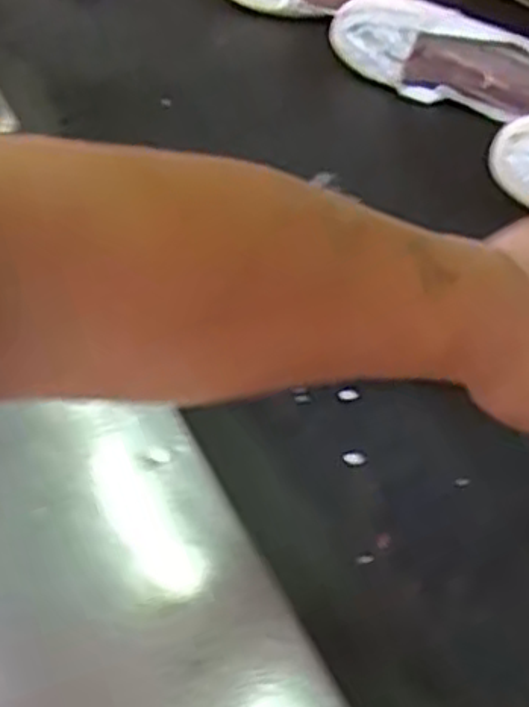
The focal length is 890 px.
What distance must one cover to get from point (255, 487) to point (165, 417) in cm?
5.7

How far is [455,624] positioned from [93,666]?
0.586 ft

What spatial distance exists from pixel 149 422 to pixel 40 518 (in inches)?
3.12

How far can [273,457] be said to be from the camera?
1.576 ft

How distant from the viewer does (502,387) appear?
15.46 inches

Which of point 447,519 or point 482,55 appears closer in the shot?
point 447,519

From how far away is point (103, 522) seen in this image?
390 millimetres

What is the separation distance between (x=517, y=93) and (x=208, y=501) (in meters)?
0.645

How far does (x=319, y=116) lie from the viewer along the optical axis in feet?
3.280

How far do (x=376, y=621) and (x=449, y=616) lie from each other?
0.124 feet

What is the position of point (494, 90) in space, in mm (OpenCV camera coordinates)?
(223, -255, 920)

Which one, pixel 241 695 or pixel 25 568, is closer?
pixel 241 695

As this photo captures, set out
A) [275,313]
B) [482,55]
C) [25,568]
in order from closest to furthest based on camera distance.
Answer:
[275,313] < [25,568] < [482,55]

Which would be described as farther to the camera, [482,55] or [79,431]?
[482,55]

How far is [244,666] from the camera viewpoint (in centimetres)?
34.4

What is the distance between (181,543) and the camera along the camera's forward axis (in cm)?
39.1

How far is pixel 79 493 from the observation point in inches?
15.81

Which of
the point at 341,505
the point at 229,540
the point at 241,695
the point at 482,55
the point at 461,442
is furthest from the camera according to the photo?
the point at 482,55

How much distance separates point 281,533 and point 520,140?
437mm

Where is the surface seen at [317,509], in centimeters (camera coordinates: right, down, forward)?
(2.7, 8.1, 46.2)

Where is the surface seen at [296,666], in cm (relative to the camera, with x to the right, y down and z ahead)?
(1.3, 12.5, 35.1)

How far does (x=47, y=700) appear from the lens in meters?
0.321

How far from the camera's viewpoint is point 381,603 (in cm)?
42.4
